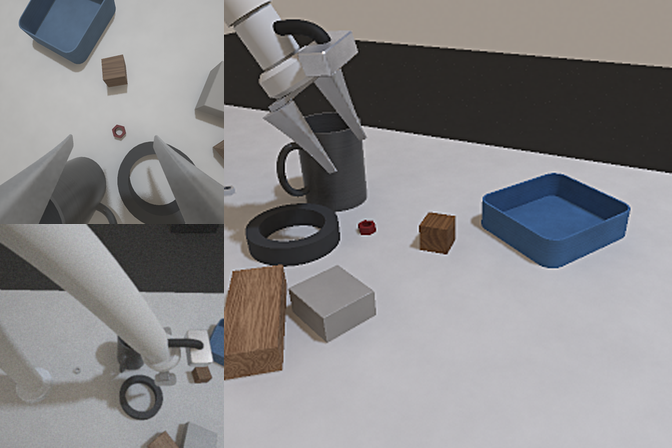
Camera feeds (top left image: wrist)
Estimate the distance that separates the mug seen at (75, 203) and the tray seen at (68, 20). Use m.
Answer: 0.307 m.
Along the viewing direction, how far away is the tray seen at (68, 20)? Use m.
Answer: 0.260 m.
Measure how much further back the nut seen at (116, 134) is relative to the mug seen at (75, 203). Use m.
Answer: 0.086 m.
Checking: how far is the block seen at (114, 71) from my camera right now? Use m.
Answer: 0.189 m.
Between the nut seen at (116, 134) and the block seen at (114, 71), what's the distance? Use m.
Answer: 0.096 m.
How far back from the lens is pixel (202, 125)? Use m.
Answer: 0.182 m.
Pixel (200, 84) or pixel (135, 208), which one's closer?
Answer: Pixel (135, 208).
